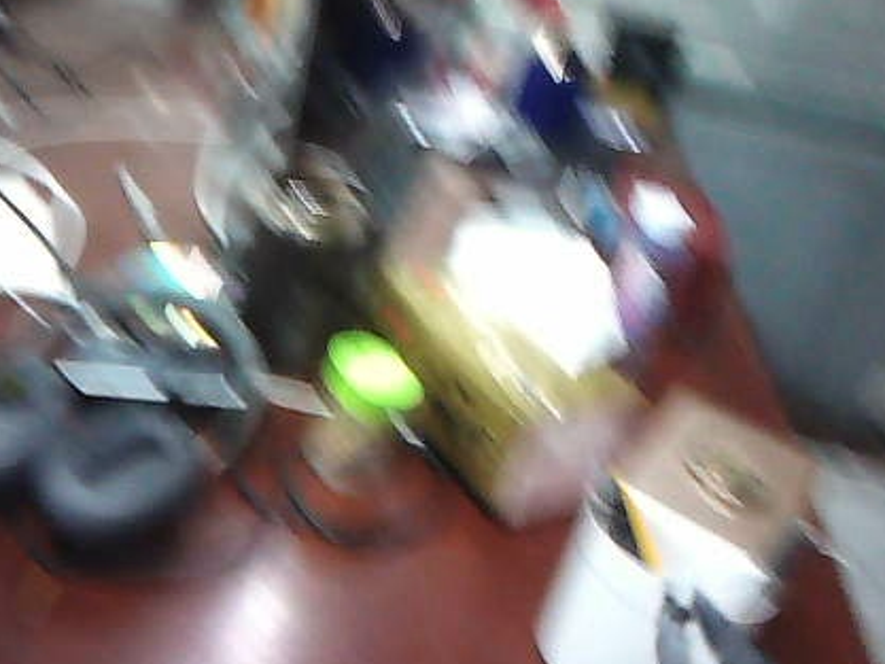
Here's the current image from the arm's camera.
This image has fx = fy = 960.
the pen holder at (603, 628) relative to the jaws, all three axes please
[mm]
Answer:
Right by 118 mm, down by 330 mm, forward by 249 mm
